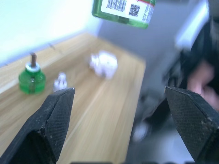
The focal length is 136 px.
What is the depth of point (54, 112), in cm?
6.7
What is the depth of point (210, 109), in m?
0.066
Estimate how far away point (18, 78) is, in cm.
23.4
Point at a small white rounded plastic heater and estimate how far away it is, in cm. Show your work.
Pixel: (103, 64)
Opposite edges: (90, 59), (117, 68)
Size in pixels = √((117 - 90)² + (68 - 59)²) = 28 px
Actual size ≈ 8.0 cm
Distance = focal length · actual size / size in pixels = 136 · 8.0 / 28 = 38.9 cm
